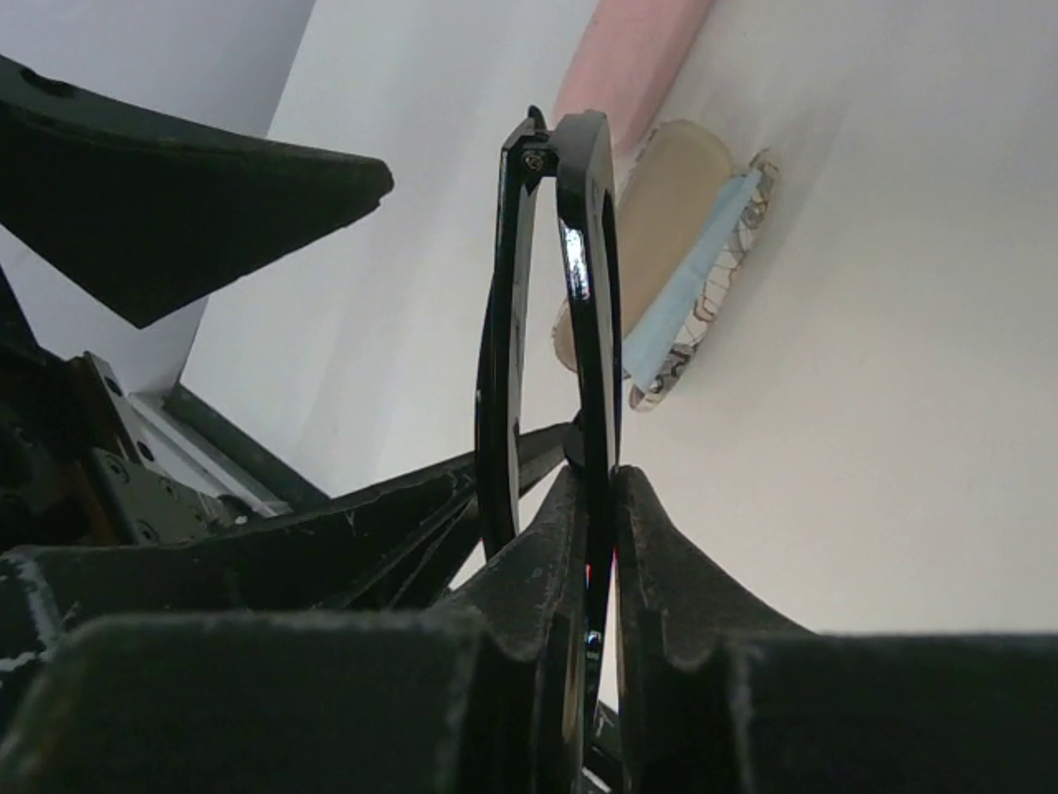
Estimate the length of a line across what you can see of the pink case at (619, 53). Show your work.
Physical size: about 6.5 cm
Edge pixels: (582, 35), (673, 80)
Size in the image = sqrt((673 - 582)^2 + (80 - 35)^2) = 102 px
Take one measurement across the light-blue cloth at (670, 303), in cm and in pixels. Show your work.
Physical size: about 13.2 cm
Edge pixels: (631, 376), (739, 177)
Size in the image = sqrt((739 - 631)^2 + (376 - 177)^2) = 226 px
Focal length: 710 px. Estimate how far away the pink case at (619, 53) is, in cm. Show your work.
Depth = focal length * physical size / size in the image = 710 * 6.5 / 102 = 45.2 cm
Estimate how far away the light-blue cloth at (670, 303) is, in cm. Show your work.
Depth = focal length * physical size / size in the image = 710 * 13.2 / 226 = 41.5 cm
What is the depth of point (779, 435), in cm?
39.6
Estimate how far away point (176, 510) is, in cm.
15.0
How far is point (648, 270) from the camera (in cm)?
42.3
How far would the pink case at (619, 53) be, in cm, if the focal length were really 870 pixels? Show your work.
Depth = focal length * physical size / size in the image = 870 * 6.5 / 102 = 55.4 cm
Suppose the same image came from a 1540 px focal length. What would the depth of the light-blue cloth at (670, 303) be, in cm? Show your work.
Depth = focal length * physical size / size in the image = 1540 * 13.2 / 226 = 89.9 cm
